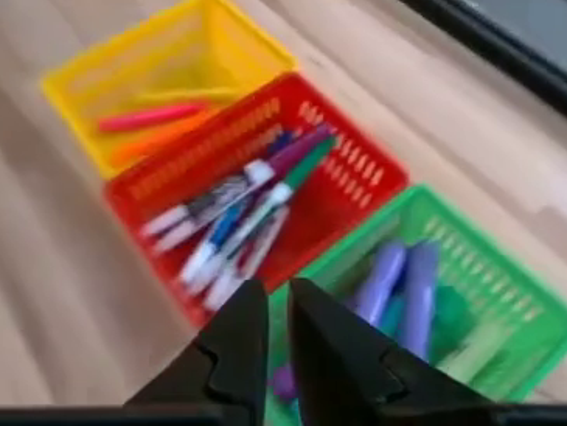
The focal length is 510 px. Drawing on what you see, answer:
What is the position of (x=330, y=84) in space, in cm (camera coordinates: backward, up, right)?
(-41.3, 10.4, 3.7)

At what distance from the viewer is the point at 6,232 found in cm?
34.2

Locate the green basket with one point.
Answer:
[280, 344]

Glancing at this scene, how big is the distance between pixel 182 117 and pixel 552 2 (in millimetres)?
1781

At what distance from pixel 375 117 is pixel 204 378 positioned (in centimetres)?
35.6

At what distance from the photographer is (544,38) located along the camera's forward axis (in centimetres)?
166.1

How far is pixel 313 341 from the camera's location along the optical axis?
3.23 inches

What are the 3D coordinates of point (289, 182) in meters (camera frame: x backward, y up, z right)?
(-0.321, 0.019, 0.003)

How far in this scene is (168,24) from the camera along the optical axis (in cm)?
37.6

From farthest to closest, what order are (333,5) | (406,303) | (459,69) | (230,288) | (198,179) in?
(333,5)
(459,69)
(198,179)
(230,288)
(406,303)

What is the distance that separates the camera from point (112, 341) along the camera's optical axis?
308 millimetres

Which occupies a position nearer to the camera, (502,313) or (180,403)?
(180,403)

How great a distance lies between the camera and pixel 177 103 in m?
0.390

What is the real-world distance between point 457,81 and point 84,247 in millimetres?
314

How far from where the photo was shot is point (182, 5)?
0.374m

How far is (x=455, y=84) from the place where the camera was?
1.356 feet

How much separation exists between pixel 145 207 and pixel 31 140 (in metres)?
0.135

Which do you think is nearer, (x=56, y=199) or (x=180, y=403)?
(x=180, y=403)
